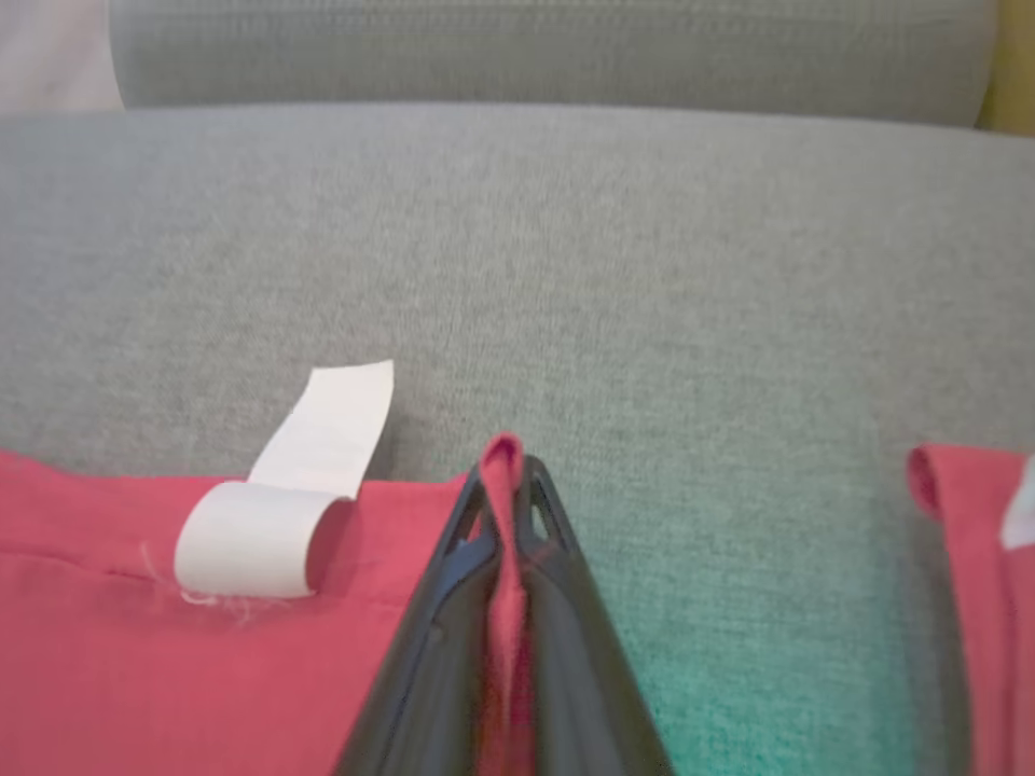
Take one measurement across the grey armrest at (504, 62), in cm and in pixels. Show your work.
True size ≈ 51.5 cm
Edge pixels: (114, 62), (988, 62)
Size in the image = 988 - 114 = 874 px
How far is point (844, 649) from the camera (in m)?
0.104
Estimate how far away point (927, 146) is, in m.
0.185
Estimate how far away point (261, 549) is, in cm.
10.1
